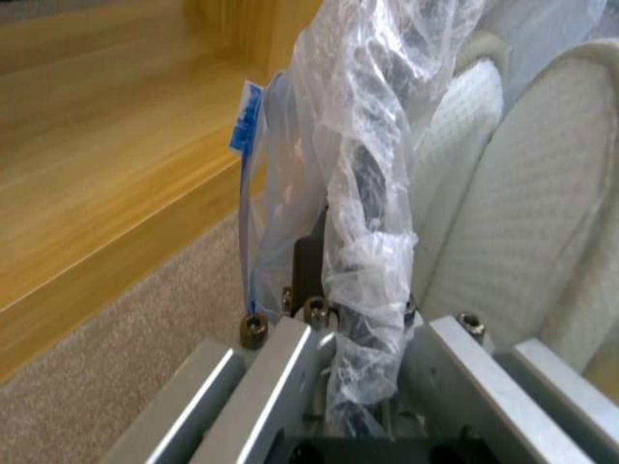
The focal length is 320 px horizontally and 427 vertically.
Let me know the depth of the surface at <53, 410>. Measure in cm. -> I'd estimate 35 centimeters.
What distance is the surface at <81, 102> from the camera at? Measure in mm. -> 449 millimeters or so.
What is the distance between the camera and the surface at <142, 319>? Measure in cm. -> It's about 42 centimeters away.
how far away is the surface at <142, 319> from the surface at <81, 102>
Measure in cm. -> That's roughly 25 centimeters.
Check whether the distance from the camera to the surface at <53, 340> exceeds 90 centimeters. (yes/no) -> no
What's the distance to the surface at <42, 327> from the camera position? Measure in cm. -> 35 centimeters.
